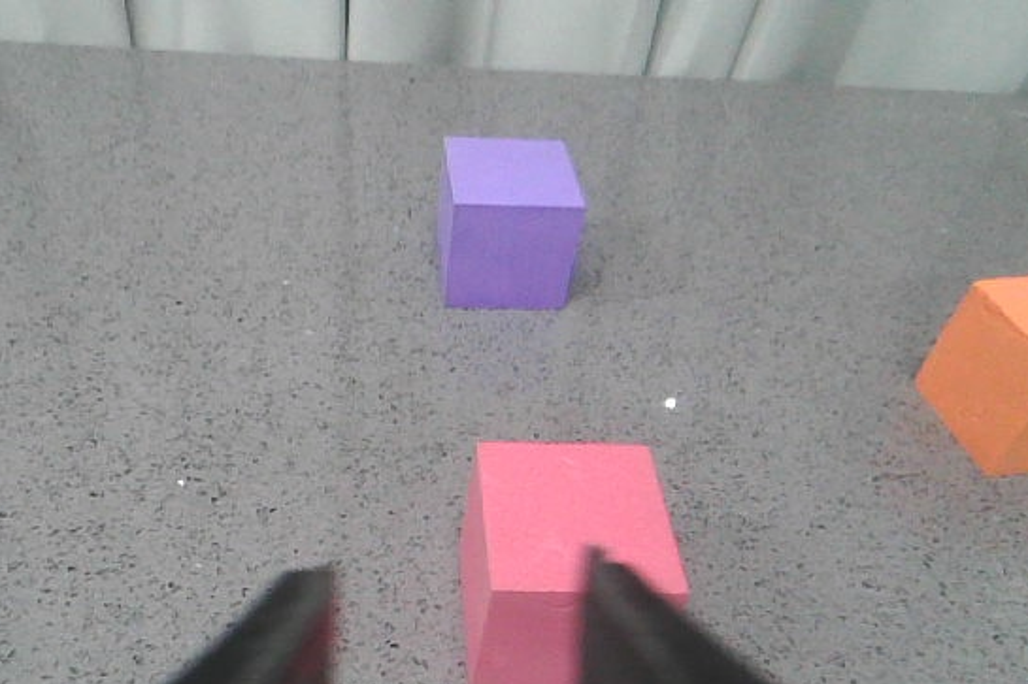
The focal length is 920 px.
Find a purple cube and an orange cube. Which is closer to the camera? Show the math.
Purple cube: at (510, 223), depth ~ 42.6 cm
Orange cube: at (1004, 370), depth ~ 38.6 cm
Compare the depths: 38.6 < 42.6
Answer: orange cube
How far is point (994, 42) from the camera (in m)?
0.678
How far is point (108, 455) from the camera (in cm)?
37.4
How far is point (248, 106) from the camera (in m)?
0.586
